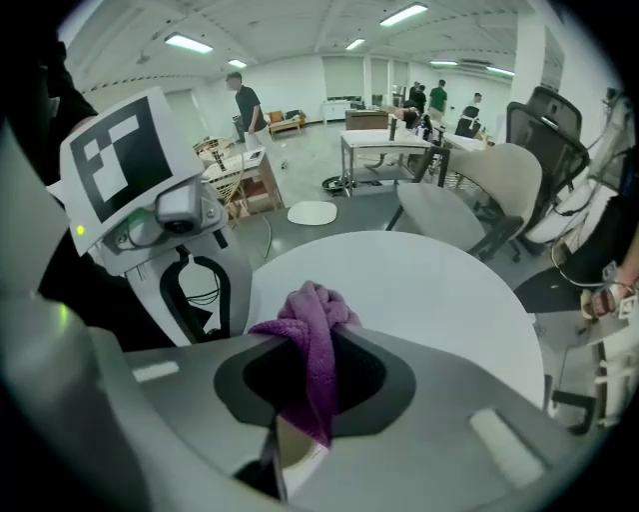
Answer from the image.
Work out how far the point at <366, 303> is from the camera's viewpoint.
That's 0.164 metres.
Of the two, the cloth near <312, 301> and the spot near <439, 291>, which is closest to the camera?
Going with the cloth.
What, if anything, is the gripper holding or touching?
The gripper is holding a piece of purple fabric.
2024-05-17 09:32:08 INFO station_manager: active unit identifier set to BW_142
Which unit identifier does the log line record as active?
The log line records the active unit identifier as BW_142.
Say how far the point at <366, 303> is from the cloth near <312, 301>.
Somewhere around 0.089 metres.
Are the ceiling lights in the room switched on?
Yes, they are lit.
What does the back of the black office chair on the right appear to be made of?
Black mesh
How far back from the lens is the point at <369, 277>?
Estimated at 0.182 metres.
